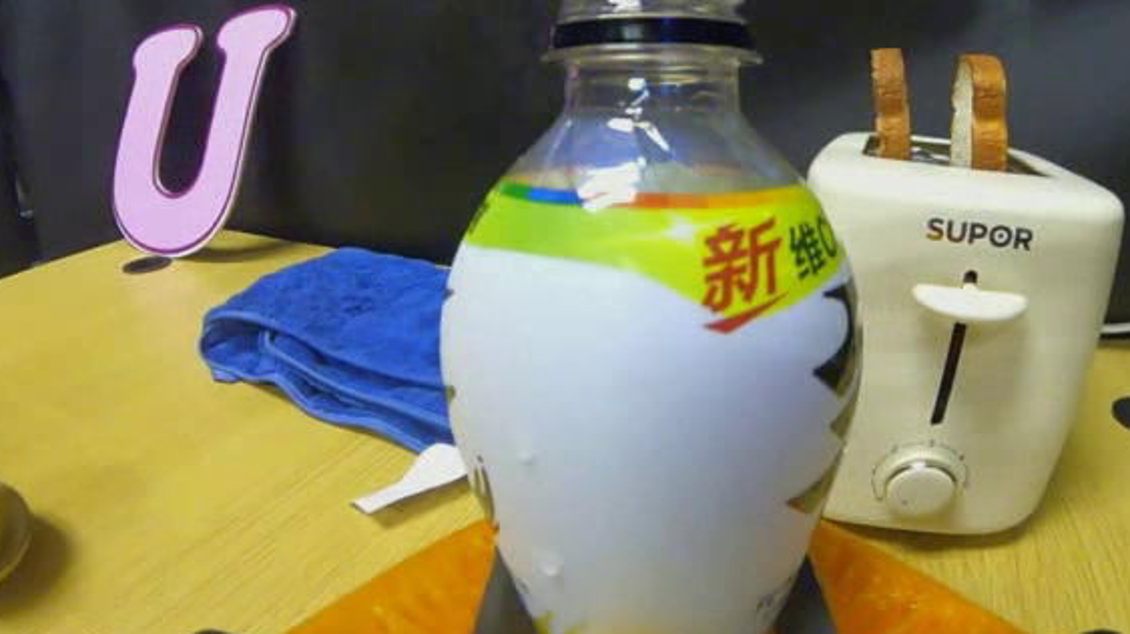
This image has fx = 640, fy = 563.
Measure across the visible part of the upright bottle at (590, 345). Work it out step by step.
Physical size ≈ 5.6 cm
Edge pixels: (441, 314), (850, 401)
Size in pixels = √((850 − 441)² + (401 − 314)²) = 418 px
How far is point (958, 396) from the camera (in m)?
0.200
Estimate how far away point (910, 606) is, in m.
0.093
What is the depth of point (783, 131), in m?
0.444
